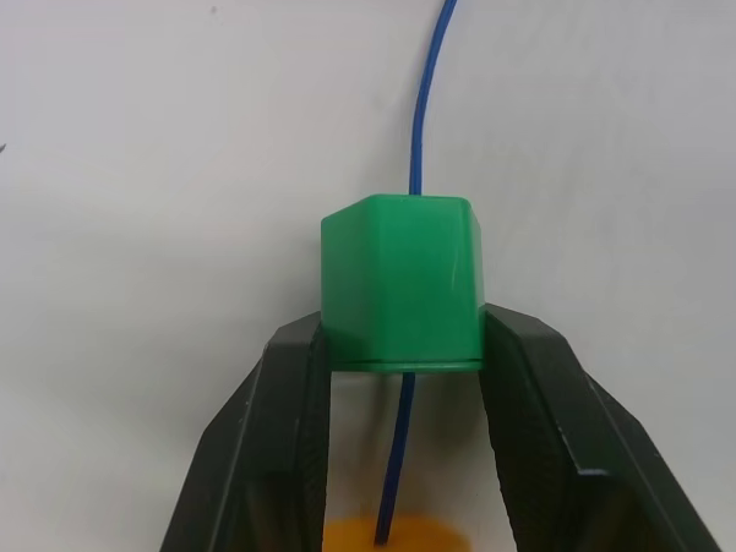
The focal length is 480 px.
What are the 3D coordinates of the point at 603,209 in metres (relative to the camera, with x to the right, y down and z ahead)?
(0.054, -0.015, 0.112)

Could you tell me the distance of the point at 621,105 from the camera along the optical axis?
4.56 inches

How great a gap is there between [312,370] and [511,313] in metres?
0.039

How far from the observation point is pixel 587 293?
10.9 centimetres

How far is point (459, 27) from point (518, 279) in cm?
6.7

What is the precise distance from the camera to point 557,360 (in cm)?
7.1

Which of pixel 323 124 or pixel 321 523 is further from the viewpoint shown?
pixel 323 124

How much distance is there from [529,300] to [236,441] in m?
0.073

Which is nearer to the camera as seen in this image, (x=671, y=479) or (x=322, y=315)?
(x=671, y=479)

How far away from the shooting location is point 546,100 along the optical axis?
118 millimetres

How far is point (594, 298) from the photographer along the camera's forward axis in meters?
0.109

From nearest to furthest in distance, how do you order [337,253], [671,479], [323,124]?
1. [671,479]
2. [337,253]
3. [323,124]

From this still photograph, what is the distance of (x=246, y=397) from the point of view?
2.74 inches

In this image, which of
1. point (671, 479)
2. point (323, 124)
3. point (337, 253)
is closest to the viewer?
point (671, 479)

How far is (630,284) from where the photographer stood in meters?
0.109

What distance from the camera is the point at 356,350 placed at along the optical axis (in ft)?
0.273

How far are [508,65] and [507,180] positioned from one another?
30 millimetres

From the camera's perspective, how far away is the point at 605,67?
11.8cm

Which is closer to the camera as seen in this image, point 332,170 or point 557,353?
point 557,353

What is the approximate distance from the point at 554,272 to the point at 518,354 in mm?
44

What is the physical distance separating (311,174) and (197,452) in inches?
2.93

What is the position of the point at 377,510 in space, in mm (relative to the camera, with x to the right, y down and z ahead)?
(2, 49, 99)

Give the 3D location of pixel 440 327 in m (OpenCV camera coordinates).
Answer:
(0.012, 0.009, 0.081)
